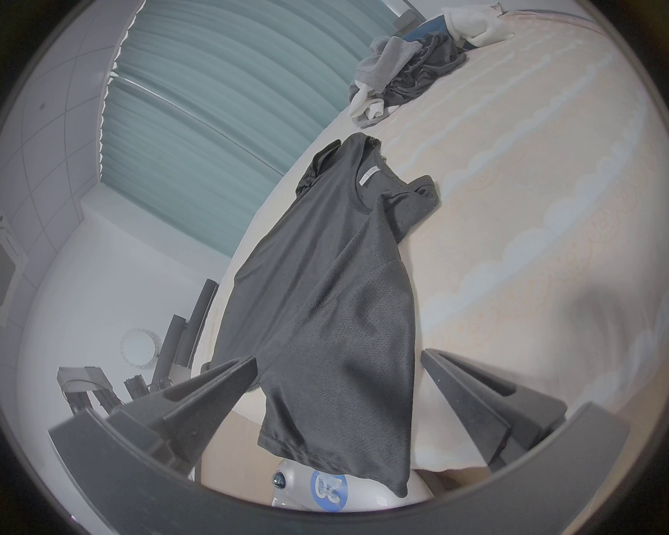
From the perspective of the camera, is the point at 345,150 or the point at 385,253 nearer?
the point at 385,253

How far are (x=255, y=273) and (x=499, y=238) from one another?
1.396 ft

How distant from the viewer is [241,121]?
1.19 meters

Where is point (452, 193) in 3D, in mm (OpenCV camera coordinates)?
(87, -54, 112)

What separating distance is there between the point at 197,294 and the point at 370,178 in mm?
2639

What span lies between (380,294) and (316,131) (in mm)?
1693

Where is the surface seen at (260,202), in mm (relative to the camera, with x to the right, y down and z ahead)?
(-817, -718, 1864)

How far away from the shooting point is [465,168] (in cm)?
11.0

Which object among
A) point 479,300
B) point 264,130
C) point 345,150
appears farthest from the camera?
point 264,130

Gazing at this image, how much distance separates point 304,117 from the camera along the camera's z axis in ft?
4.02

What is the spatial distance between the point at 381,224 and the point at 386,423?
13.5 cm

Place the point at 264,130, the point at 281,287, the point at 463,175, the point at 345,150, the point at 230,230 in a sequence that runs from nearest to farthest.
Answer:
the point at 463,175 < the point at 281,287 < the point at 345,150 < the point at 264,130 < the point at 230,230

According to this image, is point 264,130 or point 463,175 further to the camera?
point 264,130

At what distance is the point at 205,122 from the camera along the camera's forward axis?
3.708 feet

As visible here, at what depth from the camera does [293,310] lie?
20.6 cm

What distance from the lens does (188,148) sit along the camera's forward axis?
4.190 feet

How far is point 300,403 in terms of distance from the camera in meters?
0.12

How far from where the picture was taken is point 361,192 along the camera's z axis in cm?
21.0

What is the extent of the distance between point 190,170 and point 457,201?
2341 mm

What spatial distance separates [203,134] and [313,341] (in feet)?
6.81

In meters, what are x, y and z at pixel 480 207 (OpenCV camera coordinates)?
(0.092, -0.037, 0.091)

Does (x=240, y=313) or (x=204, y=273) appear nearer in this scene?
(x=240, y=313)

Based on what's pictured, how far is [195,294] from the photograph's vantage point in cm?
200.9
